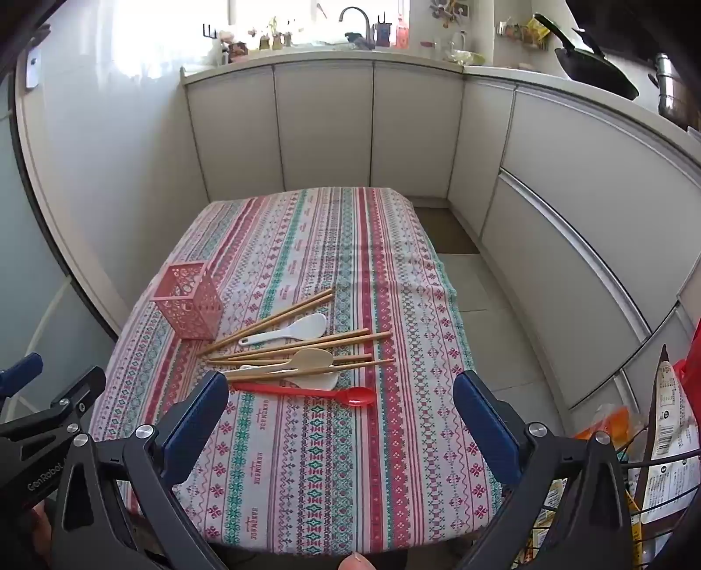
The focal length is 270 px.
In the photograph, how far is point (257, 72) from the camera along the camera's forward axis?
77.0cm

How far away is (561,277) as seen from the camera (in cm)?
53.7

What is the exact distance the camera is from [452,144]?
103.1cm

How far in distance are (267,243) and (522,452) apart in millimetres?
575

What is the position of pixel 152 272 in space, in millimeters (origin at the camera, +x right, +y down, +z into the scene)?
(-656, -80, 759)

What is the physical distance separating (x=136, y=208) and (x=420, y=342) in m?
0.891

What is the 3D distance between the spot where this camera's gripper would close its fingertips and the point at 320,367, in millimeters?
225

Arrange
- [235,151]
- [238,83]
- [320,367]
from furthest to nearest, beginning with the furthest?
[235,151] > [238,83] > [320,367]

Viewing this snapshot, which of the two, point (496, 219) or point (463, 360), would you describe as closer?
point (463, 360)

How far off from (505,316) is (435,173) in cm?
75.2

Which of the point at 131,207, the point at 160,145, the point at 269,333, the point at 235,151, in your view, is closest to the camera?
the point at 269,333

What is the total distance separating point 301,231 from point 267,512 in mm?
537

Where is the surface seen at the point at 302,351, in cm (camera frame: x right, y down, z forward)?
(-5.2, 7.2, 34.4)

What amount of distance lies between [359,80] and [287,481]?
1.239 meters

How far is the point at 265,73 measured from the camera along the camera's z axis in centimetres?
78.1

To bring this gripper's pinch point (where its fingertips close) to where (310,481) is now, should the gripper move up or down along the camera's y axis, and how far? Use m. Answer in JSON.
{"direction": "down", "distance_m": 0.174}

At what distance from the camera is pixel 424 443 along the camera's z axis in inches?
11.05

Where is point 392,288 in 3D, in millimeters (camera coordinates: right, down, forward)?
(85, -13, 455)

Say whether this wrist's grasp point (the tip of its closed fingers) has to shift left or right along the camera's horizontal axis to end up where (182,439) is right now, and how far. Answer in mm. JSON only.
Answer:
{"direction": "left", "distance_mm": 54}

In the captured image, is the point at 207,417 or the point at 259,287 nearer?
the point at 207,417

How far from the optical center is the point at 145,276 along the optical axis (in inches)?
28.30

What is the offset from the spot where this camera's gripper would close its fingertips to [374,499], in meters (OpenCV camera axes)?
(0.034, 0.189, 0.107)

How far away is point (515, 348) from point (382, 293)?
0.590 meters

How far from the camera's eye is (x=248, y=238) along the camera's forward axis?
1.902 ft

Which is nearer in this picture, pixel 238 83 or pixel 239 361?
pixel 239 361

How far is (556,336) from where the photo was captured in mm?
566

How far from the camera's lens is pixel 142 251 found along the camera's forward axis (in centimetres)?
69.9
